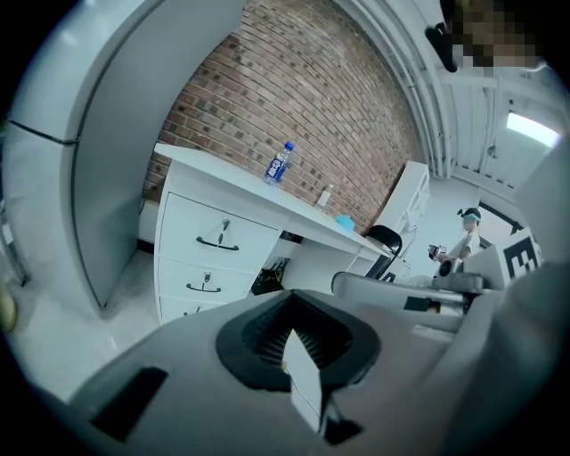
Find any drawers. Give the pixel, then the depth in inches.
column 211, row 242, 12 inches
What's the range from the camera to the point at column 352, row 168? In inches, please. No need to be exact. Just the number.
41
Is the point at column 360, row 164 in excess of 91 inches from the lens? (yes/no)
no
